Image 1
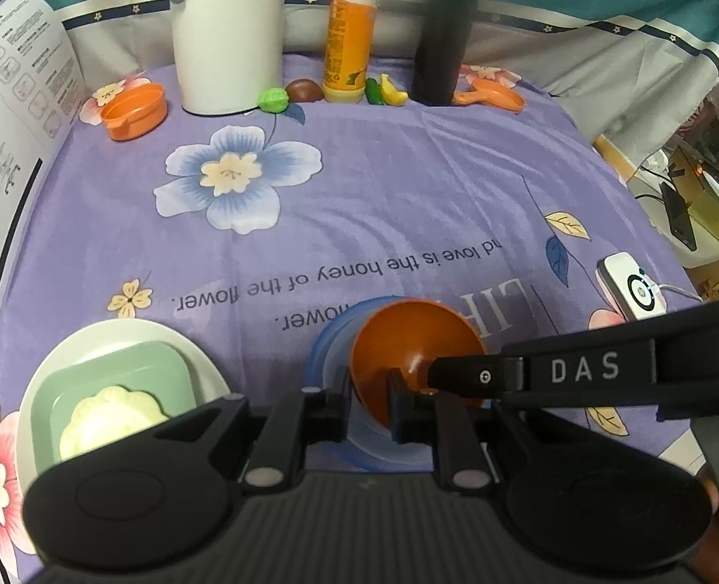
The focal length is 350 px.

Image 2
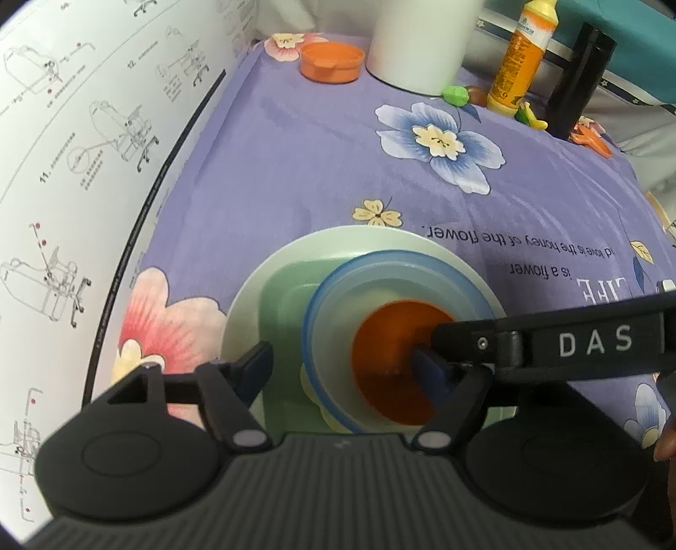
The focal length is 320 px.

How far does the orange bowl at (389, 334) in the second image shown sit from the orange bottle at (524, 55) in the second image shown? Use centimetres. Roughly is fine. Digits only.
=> 45
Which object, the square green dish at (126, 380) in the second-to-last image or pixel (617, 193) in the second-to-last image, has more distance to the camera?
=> pixel (617, 193) in the second-to-last image
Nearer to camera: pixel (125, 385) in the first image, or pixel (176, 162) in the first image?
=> pixel (125, 385) in the first image
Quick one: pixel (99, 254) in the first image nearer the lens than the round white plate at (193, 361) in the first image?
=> no
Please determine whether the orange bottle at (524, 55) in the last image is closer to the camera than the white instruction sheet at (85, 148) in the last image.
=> no
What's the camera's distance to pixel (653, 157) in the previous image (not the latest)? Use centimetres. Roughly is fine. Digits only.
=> 50
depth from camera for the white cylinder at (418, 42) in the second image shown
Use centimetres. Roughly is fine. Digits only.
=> 34
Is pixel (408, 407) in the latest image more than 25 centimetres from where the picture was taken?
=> no
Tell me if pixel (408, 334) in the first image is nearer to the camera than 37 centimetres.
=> yes
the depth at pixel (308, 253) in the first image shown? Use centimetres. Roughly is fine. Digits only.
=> 27
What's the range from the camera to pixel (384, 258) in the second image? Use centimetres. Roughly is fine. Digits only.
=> 17
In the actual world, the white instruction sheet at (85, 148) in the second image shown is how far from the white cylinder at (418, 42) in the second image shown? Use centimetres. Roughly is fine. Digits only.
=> 41
